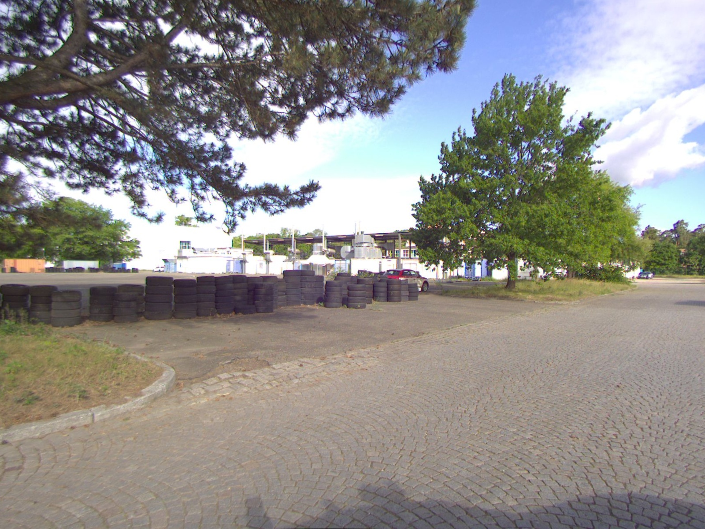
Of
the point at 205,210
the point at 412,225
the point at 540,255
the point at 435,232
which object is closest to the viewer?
the point at 205,210

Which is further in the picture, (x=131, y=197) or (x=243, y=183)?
(x=243, y=183)

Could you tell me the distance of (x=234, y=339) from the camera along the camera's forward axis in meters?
8.47

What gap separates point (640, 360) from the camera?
7178mm

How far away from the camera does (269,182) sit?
9573mm

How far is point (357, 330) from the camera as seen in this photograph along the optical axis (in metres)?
9.94

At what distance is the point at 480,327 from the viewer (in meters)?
11.1

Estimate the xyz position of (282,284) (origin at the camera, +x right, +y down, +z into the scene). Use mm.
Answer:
(-2574, 683, 15797)

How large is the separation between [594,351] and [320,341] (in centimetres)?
495

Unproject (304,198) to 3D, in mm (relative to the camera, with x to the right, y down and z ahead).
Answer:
(-1135, -1475, 10054)

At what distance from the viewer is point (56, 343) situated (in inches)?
247

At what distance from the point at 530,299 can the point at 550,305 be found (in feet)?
7.40

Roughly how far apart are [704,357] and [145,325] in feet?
36.1

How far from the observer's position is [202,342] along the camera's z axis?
26.7ft

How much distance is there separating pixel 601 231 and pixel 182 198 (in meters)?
38.2

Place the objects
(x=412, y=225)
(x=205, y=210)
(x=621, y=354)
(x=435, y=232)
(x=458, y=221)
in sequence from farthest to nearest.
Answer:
1. (x=412, y=225)
2. (x=435, y=232)
3. (x=458, y=221)
4. (x=205, y=210)
5. (x=621, y=354)

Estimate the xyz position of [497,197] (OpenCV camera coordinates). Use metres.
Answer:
(8.06, -3.58, 24.65)

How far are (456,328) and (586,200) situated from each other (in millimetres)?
16424

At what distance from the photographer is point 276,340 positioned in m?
8.22

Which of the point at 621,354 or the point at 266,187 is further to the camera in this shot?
the point at 266,187

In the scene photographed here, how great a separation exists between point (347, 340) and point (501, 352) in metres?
2.80

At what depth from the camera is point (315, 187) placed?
10093 mm

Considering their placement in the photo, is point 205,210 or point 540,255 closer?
point 205,210
